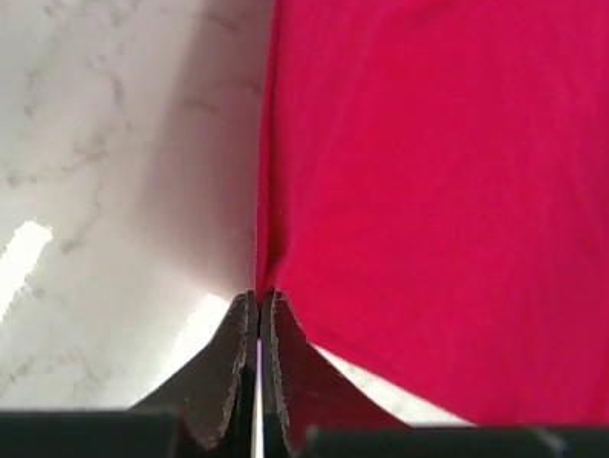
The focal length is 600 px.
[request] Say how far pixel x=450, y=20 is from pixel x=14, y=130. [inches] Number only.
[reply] 8.9
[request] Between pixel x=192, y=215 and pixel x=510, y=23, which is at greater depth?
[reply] pixel x=510, y=23
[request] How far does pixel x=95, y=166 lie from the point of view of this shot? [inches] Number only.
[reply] 8.4
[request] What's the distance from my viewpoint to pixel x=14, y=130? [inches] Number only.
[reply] 7.6
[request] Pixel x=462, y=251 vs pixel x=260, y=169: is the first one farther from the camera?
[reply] yes
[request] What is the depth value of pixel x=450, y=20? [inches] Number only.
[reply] 12.5
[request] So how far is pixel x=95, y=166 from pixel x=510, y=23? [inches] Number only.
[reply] 10.0
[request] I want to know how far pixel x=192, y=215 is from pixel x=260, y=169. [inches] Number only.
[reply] 1.6
